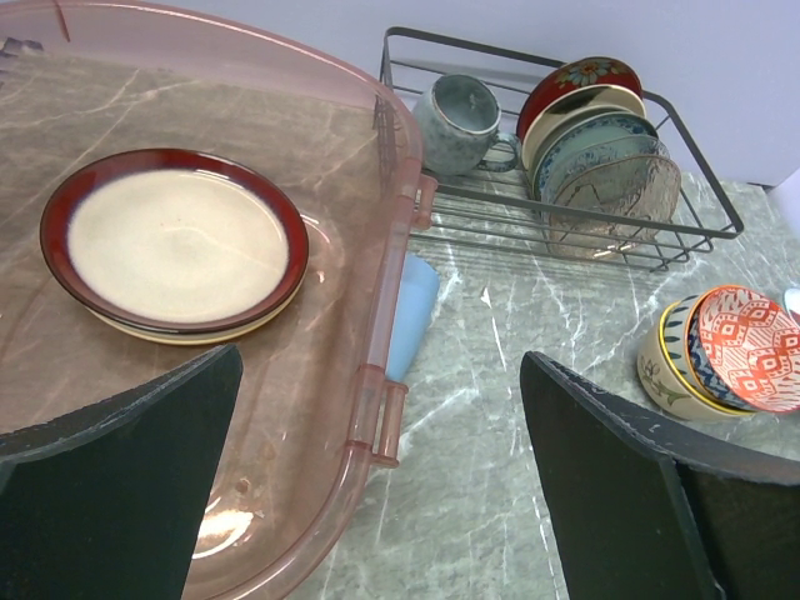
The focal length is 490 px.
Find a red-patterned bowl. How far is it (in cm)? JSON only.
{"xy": [593, 71], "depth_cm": 56.3}
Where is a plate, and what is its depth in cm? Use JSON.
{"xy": [173, 243], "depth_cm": 40.5}
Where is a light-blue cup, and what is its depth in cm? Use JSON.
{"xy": [418, 294], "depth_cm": 41.2}
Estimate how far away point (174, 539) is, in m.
0.11
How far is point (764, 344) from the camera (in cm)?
47.0
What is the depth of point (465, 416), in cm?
44.1
